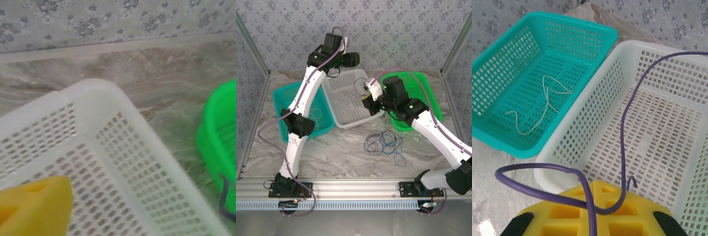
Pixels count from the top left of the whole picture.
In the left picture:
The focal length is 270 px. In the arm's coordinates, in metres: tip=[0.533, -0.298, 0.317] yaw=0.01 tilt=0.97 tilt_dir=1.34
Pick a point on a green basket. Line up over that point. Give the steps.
Green basket: pixel (211, 123)
Spot straight below the gripper: (79, 218)
Error right in the picture ≈ 0.143 m
Error up in the picture ≈ 0.111 m
Picture right, in the arm's axes = (cos(yaw), sin(yaw)) = (cos(0.01), sin(0.01)) = (1.000, 0.010)
Picture up, in the arm's axes = (-sin(yaw), cos(yaw)) = (-0.010, 1.000)
Move = error right · picture right + error up · picture up = 0.143 · (1.000, 0.010) + 0.111 · (-0.010, 1.000) = (0.142, 0.112) m
Goal = tip + move = (0.533, -0.298) + (0.142, 0.112) = (0.675, -0.186) m
Distance to move = √(0.142² + 0.112²) = 0.181 m
Already lined up (within 0.02 m)? 0.181 ≥ 0.02, so no
